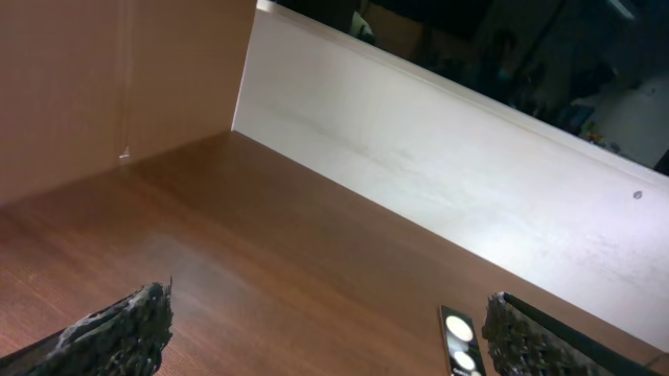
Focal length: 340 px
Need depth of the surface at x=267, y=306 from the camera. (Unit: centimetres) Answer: 54.0cm or so.
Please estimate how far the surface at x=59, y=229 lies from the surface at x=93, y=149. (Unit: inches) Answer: Roughly 6.8in in a straight line.
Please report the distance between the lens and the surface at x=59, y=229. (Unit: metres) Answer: Approximately 0.514m.
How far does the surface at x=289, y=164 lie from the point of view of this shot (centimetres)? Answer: It's 100.2cm away.
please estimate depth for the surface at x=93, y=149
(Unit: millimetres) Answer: Close to 620mm.
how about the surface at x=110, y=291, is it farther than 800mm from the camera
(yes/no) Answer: no
